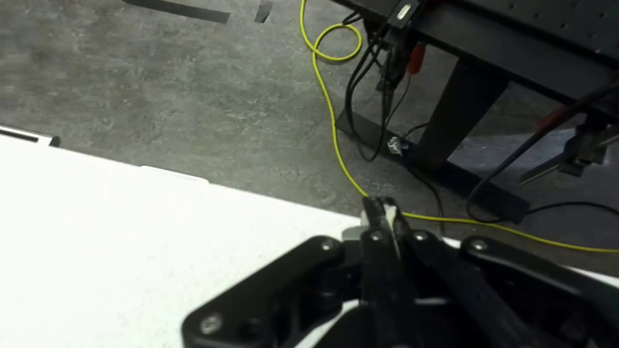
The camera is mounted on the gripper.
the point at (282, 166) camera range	1.24 m
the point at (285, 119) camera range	1.27 m
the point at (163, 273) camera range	0.29 m
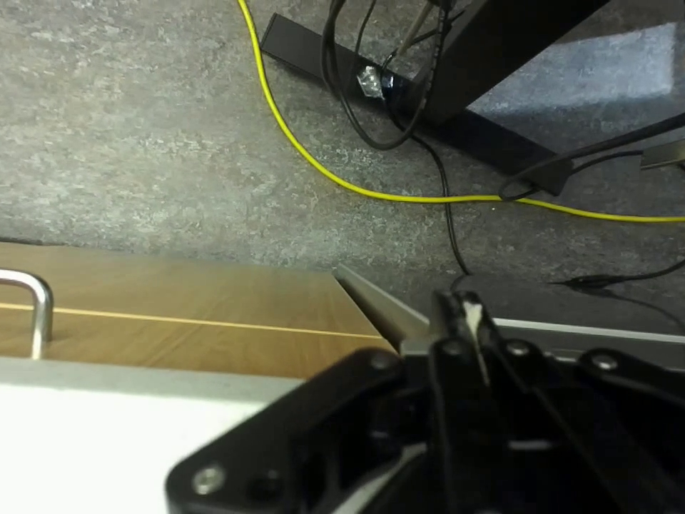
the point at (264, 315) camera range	0.37 m
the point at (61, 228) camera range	0.99 m
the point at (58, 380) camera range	0.14 m
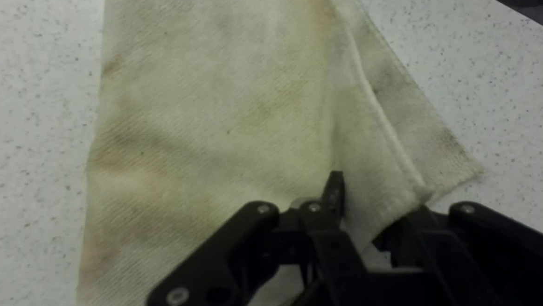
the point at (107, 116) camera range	0.18 m
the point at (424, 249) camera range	0.10 m
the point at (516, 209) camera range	0.21 m
